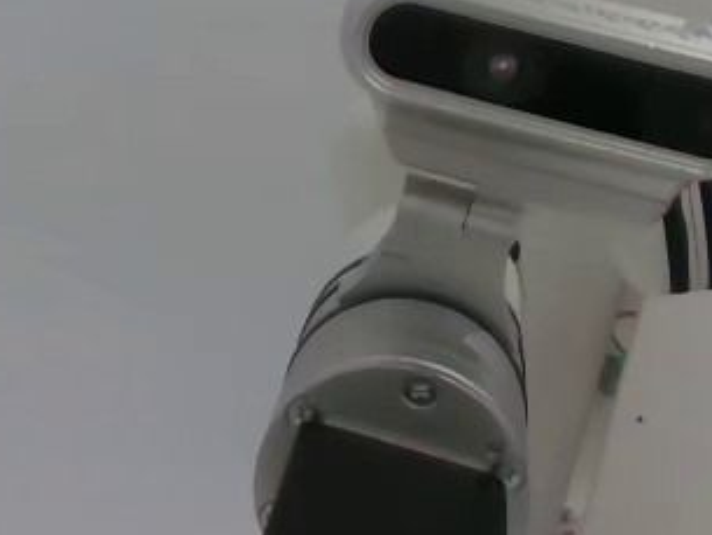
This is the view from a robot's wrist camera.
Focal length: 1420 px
What is the depth value of the spot at pixel x=659, y=372? (in inches)
around 70.0 inches

So how far away from us is the spot at pixel x=110, y=61 in this picture? (in inches)
around 29.5 inches

I'm wondering how far the spot at pixel x=22, y=31 is from the spot at pixel x=127, y=463. (in inches)
around 9.4 inches

Check which of the spot at pixel x=643, y=470 and the spot at pixel x=22, y=31 is farther from the camera.
the spot at pixel x=643, y=470

Is the spot at pixel x=213, y=501 less than 60 inches away from where the picture was taken? Answer yes or no.
yes

Roughly how far is the spot at pixel x=659, y=372 from the spot at pixel x=110, y=61 in the actual scene? (in inches)
around 46.0 inches

